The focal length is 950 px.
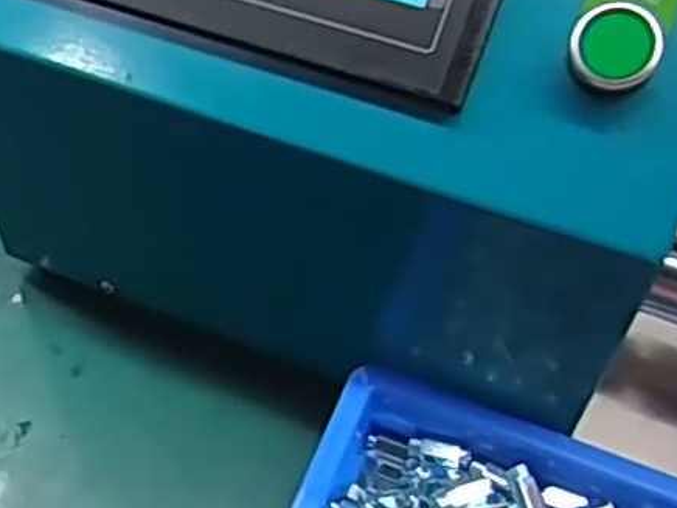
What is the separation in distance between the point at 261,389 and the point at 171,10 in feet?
0.60

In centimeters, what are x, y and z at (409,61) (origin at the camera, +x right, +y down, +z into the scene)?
(2.4, -6.7, 33.9)

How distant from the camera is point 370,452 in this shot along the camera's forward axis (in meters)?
0.44

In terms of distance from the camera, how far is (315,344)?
453 mm

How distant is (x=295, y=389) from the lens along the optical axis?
0.45 m

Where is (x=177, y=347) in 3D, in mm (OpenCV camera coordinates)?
(-80, 47, 471)

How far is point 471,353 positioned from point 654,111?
0.562 feet

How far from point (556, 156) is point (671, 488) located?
0.16 metres

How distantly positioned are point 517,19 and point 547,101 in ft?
0.10

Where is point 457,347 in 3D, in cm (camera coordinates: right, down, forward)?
(5.7, 4.5, 46.5)

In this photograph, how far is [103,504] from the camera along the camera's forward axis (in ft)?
1.41

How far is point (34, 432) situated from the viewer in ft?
1.48

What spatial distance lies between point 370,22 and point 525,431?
0.19 m

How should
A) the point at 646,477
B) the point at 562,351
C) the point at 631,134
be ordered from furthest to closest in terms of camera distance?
the point at 562,351, the point at 646,477, the point at 631,134

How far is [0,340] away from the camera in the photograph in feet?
1.58

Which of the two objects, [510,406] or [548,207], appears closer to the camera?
[548,207]

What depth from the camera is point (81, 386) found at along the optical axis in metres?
0.46

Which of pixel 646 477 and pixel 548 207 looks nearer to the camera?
pixel 548 207

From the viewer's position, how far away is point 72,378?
0.47 m

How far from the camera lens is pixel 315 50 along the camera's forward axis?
349mm

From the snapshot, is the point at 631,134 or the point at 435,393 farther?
the point at 435,393

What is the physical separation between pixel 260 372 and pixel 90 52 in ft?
0.56

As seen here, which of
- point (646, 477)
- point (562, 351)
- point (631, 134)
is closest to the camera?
point (631, 134)
